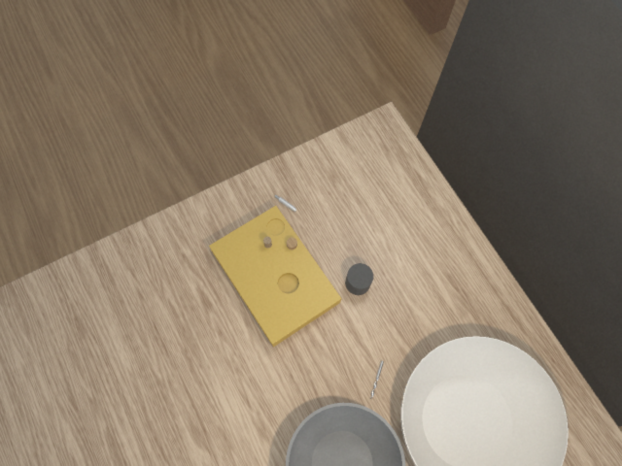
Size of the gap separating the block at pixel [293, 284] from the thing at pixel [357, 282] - 0.024 m
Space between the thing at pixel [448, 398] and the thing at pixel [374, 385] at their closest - 0.063 m
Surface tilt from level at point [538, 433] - 55 degrees
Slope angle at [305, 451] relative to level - 53 degrees
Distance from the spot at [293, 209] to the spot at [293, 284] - 0.150 m
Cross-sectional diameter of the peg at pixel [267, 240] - 0.014 m
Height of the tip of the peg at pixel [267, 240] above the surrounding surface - 0.024 m
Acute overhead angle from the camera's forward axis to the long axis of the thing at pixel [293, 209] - 56 degrees
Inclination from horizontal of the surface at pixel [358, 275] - 0 degrees
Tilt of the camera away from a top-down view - 20 degrees
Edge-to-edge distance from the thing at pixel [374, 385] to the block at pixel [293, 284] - 0.122 m
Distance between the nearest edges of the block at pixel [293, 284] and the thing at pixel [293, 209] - 0.018 m
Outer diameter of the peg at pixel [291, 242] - 0.019 m
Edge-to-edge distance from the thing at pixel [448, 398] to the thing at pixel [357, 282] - 0.152 m
